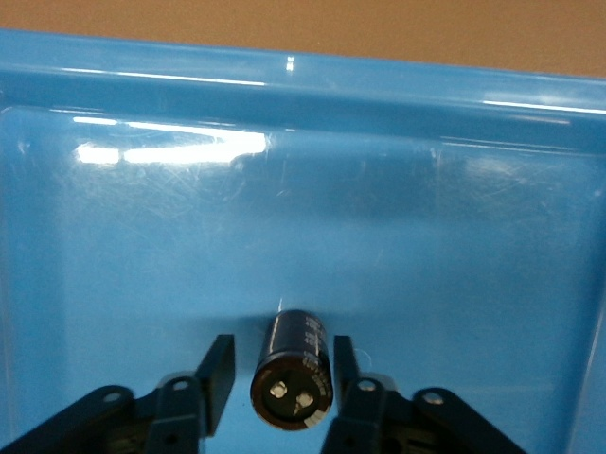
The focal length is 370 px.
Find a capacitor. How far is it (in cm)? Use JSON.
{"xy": [291, 388], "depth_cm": 13.1}
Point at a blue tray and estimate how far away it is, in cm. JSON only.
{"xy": [194, 191], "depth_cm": 16.6}
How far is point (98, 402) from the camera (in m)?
0.106
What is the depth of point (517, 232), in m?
0.168
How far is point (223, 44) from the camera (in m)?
0.156
